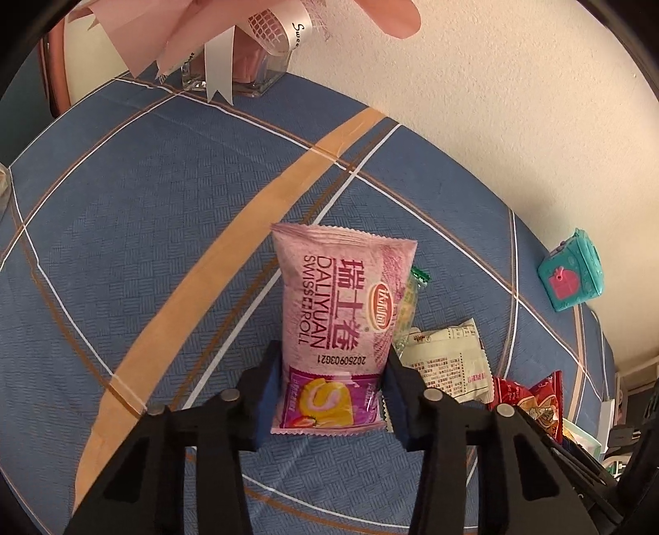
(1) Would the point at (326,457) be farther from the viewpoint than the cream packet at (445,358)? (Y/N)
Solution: N
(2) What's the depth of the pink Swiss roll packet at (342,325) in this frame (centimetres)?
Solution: 9.1 centimetres
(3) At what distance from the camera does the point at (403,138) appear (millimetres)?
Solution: 251 millimetres
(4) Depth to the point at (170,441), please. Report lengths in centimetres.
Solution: 5.4 centimetres
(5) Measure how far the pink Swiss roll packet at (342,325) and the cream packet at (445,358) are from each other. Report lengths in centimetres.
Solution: 8.7 centimetres
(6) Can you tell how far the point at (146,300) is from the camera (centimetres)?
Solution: 11.6 centimetres
